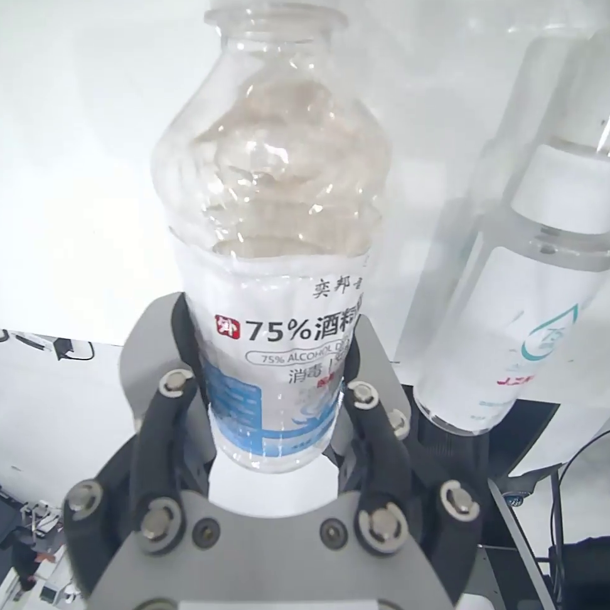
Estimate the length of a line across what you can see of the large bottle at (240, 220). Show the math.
Real span ≈ 5.4 cm
Edge pixels: (166, 208), (371, 241)
Apparent span = √((371 - 166)² + (241 - 208)²) = 208 px
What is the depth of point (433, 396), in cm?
13.2
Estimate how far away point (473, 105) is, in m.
0.089
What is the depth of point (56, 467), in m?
2.460
